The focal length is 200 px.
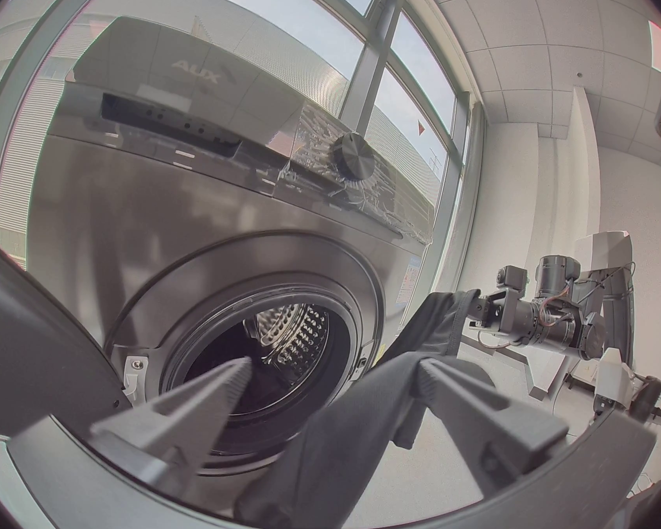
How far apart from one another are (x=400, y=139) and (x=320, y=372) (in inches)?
57.70

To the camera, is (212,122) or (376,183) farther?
(376,183)

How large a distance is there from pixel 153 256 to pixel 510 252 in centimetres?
256.7

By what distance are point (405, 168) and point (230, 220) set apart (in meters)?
1.483

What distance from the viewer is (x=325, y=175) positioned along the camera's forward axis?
0.684ft

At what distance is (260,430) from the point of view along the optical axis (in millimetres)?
312

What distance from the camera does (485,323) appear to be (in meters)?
0.227

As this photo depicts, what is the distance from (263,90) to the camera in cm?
14.8

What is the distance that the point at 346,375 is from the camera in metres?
0.382

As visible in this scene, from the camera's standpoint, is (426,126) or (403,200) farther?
(426,126)

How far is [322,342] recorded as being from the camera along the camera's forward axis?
44.3 centimetres

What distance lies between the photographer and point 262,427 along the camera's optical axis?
32.2 cm

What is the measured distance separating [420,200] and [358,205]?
197mm

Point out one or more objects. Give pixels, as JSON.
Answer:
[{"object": "garment", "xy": [359, 434]}]

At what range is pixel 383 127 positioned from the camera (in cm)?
109.2

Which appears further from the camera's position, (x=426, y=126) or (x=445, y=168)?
(x=445, y=168)

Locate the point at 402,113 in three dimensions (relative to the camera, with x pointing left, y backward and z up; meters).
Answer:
(-0.520, -1.191, 1.077)

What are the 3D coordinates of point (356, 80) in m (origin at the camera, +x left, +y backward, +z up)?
(-0.149, -0.880, 1.028)
